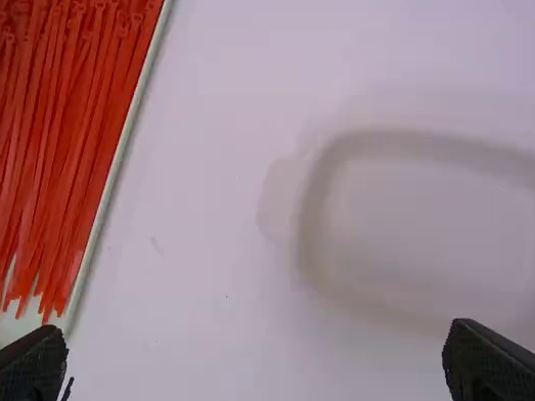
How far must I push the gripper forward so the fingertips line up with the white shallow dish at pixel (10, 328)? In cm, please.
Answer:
Roughly 19.0 cm
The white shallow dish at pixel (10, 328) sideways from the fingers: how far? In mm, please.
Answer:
213 mm to the left
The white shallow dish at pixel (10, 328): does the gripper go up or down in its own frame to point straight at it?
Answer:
Down
